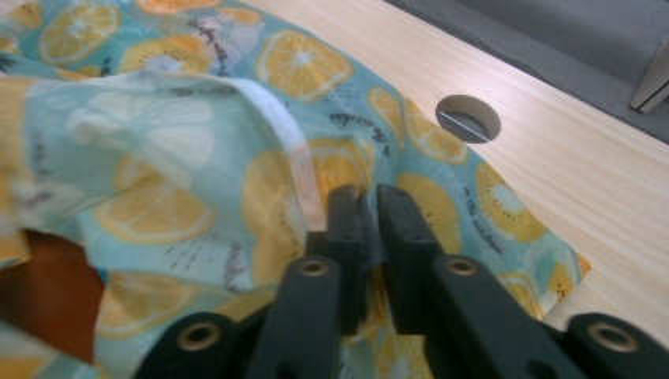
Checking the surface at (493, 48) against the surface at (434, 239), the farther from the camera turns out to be the surface at (493, 48).
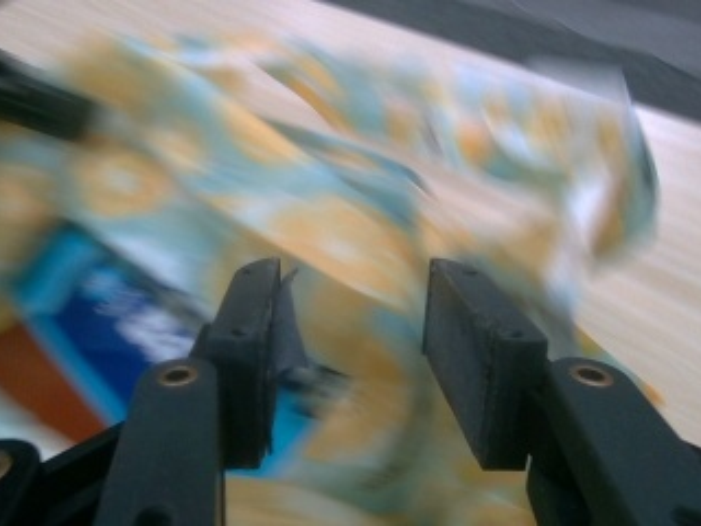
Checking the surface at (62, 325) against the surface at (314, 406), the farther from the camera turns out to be the surface at (62, 325).
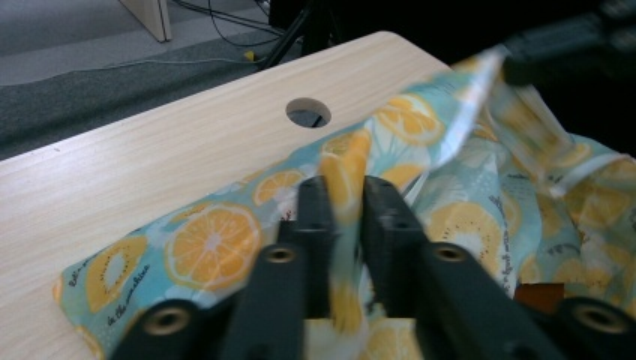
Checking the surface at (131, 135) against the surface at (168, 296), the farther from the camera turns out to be the surface at (131, 135).
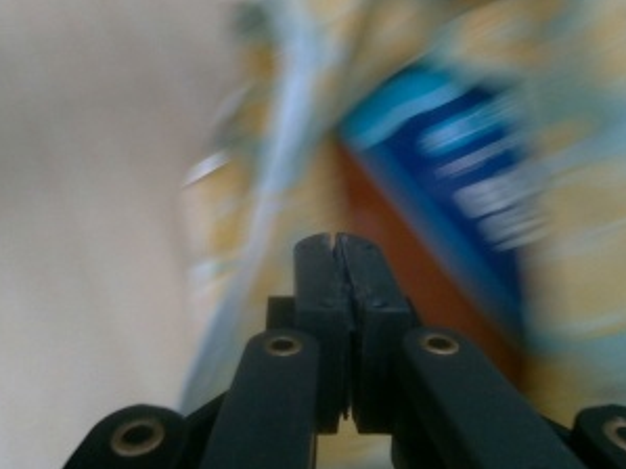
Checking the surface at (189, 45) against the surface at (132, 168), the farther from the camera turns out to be the surface at (189, 45).
